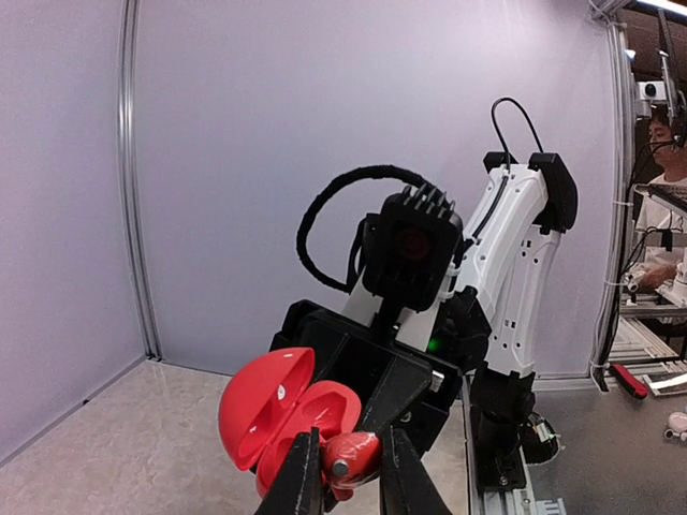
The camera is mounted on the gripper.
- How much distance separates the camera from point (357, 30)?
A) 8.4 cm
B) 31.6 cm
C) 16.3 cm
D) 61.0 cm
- D) 61.0 cm
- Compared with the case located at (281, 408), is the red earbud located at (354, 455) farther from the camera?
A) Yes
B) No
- B) No
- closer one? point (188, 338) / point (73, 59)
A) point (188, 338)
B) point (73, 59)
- B) point (73, 59)
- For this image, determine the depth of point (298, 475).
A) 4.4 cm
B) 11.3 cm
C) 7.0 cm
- C) 7.0 cm
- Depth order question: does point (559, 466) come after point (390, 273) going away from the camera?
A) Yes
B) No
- A) Yes
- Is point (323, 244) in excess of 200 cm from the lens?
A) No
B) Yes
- A) No
